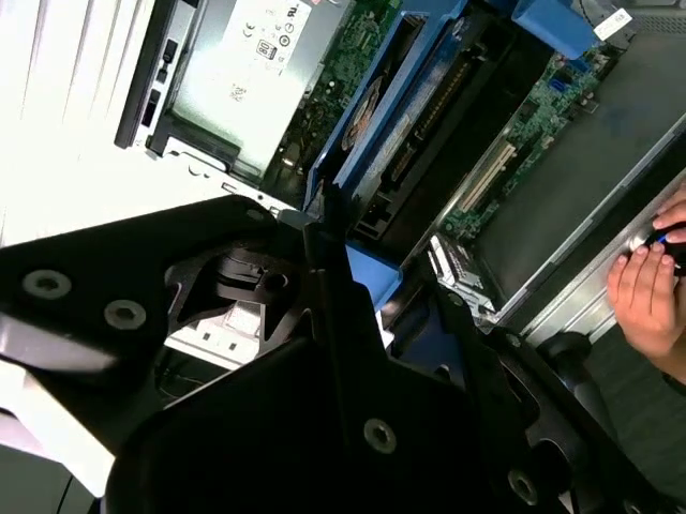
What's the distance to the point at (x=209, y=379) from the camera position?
177.0 centimetres
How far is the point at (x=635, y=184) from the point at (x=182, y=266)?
33.5 centimetres
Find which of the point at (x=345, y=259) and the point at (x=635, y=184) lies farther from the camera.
the point at (x=635, y=184)
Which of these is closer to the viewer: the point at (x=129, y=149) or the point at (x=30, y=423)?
the point at (x=30, y=423)
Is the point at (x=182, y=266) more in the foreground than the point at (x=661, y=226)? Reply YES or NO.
YES
